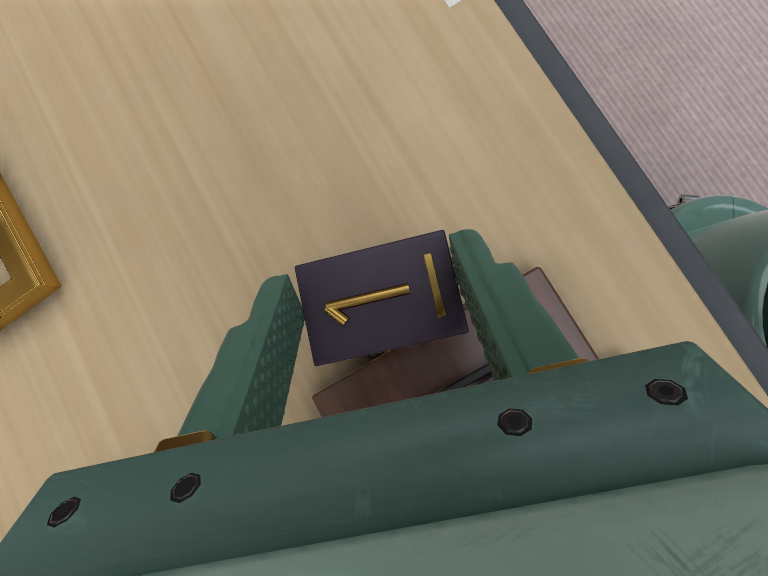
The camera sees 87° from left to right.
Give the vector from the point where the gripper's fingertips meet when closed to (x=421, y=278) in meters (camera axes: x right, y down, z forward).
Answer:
(0.018, 0.001, 0.000)

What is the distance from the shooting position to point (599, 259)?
195 millimetres

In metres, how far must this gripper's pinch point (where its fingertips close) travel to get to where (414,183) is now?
0.078

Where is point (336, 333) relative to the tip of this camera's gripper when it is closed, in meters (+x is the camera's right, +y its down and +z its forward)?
(-0.014, 0.022, 0.001)

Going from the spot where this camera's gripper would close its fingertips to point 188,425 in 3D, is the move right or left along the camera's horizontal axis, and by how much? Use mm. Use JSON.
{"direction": "left", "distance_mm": 41}

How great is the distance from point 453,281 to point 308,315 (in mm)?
57

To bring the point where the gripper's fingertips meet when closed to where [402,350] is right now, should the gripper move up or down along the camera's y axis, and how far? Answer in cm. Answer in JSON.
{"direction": "down", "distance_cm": 3.4}

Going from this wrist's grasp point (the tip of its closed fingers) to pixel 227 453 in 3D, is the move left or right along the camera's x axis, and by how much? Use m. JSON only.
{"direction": "left", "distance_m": 0.021}

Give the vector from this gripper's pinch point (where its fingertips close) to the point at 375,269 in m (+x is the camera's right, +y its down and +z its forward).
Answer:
(0.001, -0.003, 0.002)

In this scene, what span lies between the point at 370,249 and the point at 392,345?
37mm

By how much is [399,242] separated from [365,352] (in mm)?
43

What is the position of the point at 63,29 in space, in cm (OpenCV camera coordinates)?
(-19.2, -15.5, 24.3)

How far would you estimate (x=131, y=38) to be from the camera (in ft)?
0.777

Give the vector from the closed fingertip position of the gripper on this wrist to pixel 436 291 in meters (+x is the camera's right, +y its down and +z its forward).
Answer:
(0.023, 0.006, -0.003)

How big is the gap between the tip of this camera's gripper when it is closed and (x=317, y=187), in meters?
0.086

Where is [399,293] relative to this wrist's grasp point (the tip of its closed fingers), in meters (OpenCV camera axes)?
(0.010, 0.006, -0.002)

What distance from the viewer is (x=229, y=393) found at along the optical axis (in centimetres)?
9.8

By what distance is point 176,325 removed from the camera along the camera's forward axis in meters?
0.218

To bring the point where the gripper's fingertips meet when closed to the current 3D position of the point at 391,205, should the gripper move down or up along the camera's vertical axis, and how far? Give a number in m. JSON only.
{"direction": "up", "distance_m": 0.038}

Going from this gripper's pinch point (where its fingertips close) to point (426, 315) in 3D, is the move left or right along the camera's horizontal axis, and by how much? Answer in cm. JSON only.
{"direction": "right", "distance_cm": 2.0}
